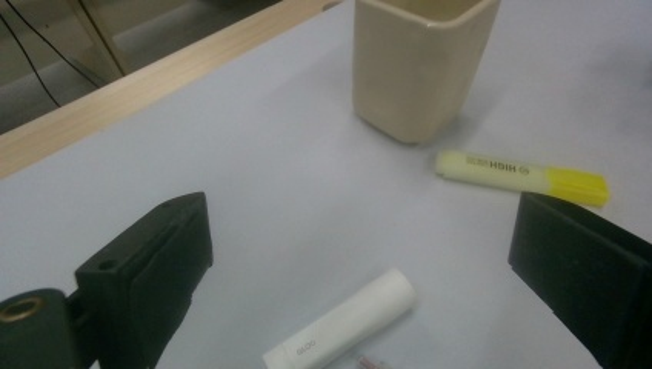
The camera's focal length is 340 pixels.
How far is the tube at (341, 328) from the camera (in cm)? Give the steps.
Real size ≈ 2.3 cm
Endpoints: (329, 311), (352, 344)
Size in pixels = √((352 − 329)² + (344 − 311)²) = 40 px
Distance from the camera = focal length × real size ÷ size in pixels = 340 × 2.3 ÷ 40 = 19.5 cm
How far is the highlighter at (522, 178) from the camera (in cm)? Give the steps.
Real size ≈ 2.3 cm
Endpoints: (520, 191), (525, 162)
Size in pixels = √((525 − 520)² + (191 − 162)²) = 29 px
Distance from the camera = focal length × real size ÷ size in pixels = 340 × 2.3 ÷ 29 = 27.0 cm
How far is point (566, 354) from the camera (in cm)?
18.7
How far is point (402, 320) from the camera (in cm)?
20.1
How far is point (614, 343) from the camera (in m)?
0.06
